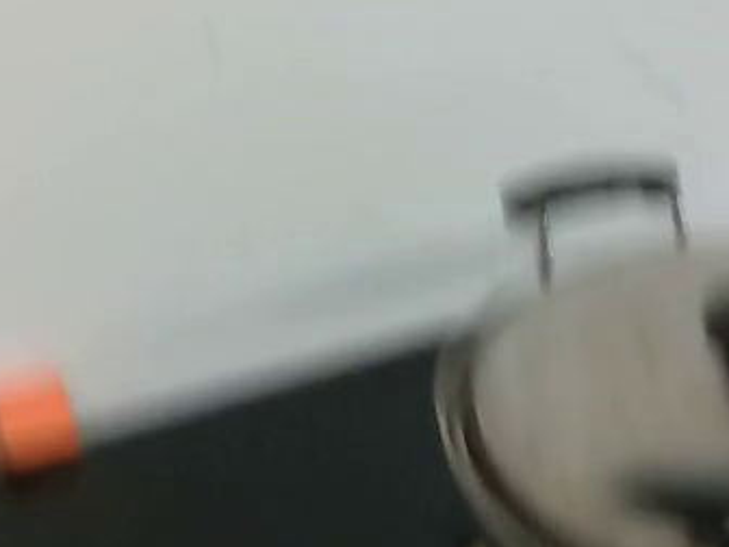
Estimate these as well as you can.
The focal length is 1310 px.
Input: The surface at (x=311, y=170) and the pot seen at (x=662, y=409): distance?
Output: 28.1 centimetres
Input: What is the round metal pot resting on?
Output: The pot appears to be resting on the black surface.
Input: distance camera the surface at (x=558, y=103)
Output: 72.9 centimetres
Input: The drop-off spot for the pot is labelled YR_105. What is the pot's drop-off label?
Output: The pot's drop-off label is YR_105.
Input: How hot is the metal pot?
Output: I can't tell the pot's temperature from a photo.
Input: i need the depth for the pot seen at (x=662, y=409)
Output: 44.4 centimetres
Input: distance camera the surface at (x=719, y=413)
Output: 43.7 centimetres
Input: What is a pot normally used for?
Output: A pot is normally used for cooking food.
